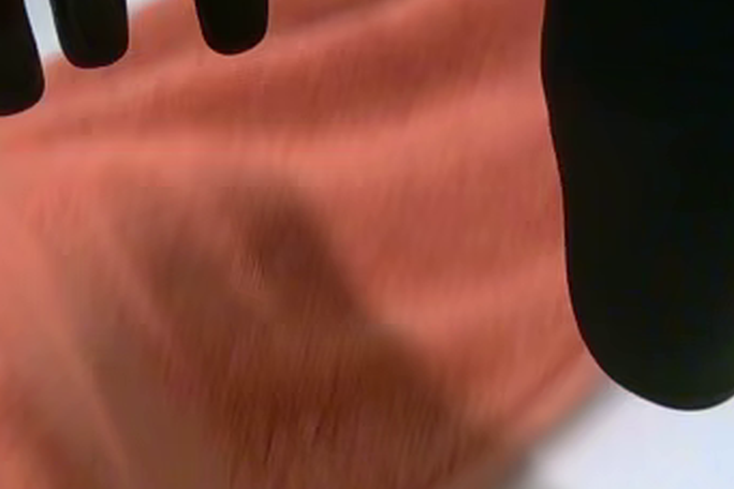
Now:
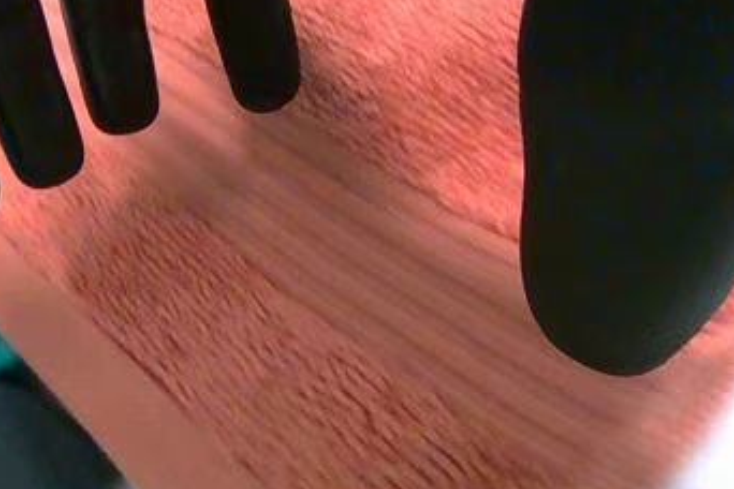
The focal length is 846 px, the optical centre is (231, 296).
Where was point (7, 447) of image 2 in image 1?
out of view
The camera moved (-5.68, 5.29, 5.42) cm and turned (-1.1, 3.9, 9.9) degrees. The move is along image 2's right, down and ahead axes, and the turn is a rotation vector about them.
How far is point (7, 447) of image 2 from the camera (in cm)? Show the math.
Same point in image 1: out of view, so can't triangulate
Depth by eye ~ 16.9 cm
